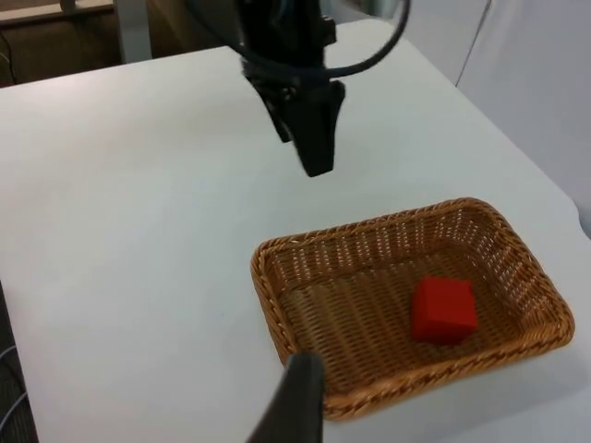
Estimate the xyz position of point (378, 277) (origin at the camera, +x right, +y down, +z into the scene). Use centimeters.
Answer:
(9.4, 4.5, 63.2)

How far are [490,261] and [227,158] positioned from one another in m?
0.350

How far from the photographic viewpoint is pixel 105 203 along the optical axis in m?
0.665

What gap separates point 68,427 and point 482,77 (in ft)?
2.330

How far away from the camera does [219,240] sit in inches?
25.65

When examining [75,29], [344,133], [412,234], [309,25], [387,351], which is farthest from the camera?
[75,29]

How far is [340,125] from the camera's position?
804 millimetres

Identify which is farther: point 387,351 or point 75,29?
point 75,29

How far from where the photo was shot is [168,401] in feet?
1.730

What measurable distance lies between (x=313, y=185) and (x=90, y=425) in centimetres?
38.2

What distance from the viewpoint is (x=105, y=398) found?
0.522 m

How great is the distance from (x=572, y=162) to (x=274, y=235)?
407 millimetres

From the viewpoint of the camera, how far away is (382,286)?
2.048 ft

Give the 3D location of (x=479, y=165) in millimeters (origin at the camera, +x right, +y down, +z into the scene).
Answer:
(257, -100, 786)

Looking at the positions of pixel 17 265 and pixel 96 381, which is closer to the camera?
pixel 96 381

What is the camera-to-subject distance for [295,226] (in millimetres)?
678

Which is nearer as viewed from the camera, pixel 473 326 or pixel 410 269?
pixel 473 326

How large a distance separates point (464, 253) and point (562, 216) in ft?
0.573

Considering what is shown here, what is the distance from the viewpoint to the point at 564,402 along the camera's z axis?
57.6 centimetres

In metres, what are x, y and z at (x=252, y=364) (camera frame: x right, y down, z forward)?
(-0.042, 0.126, 0.560)

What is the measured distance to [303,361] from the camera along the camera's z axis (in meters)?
0.110

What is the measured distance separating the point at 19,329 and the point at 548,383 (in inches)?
21.02

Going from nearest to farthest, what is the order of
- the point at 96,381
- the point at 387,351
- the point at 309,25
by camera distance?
the point at 309,25
the point at 96,381
the point at 387,351
